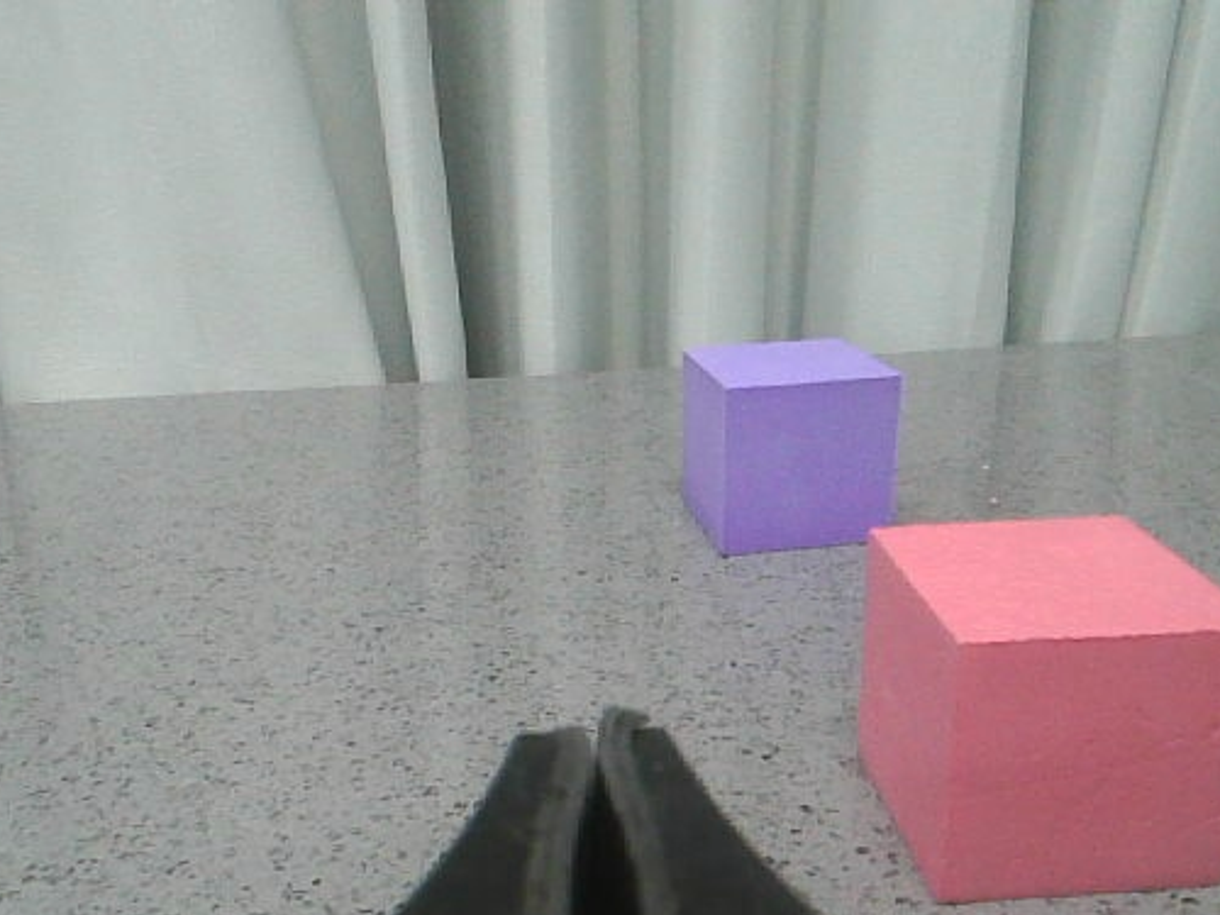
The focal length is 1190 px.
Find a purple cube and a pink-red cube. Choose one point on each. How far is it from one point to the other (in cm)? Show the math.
Purple cube: pixel (789, 420), depth ≈ 39.6 cm
Pink-red cube: pixel (1065, 681), depth ≈ 22.5 cm
Gap across the image ≈ 6.8 cm
Depth gap = 39.6 - 22.5 = 17.1 cm
Total distance = sqrt(gap across the image^2 + depth gap^2) = sqrt(6.8^2 + 17.1^2) = 18.4 cm
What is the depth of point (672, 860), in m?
0.09
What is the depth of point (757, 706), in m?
0.32
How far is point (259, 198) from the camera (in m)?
0.61
